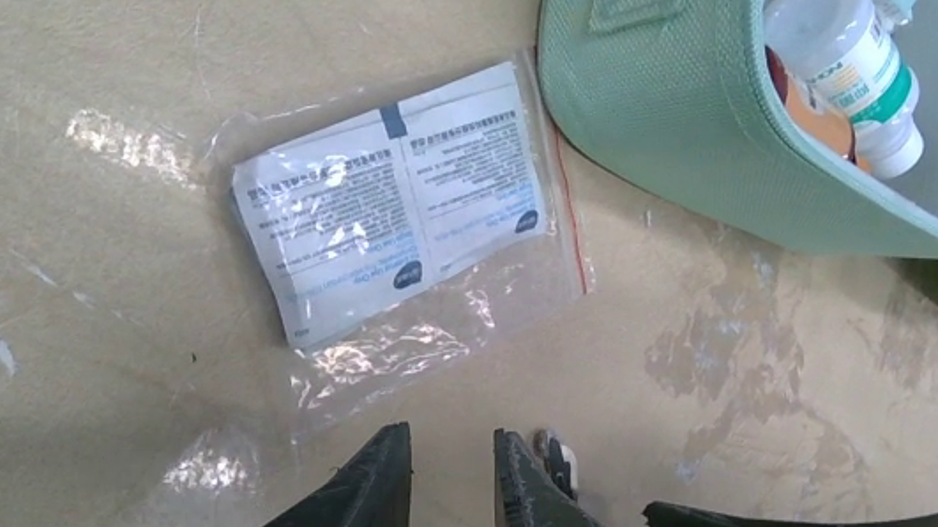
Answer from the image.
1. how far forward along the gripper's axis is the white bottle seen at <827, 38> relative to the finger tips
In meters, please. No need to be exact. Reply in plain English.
The axial distance from the jaws to the white bottle seen at <827, 38> is 0.17 m.
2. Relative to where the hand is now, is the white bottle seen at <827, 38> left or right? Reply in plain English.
From the hand's current position, the white bottle seen at <827, 38> is to the right.
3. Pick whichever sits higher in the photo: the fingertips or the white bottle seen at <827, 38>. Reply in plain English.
The white bottle seen at <827, 38> is higher in the photo.
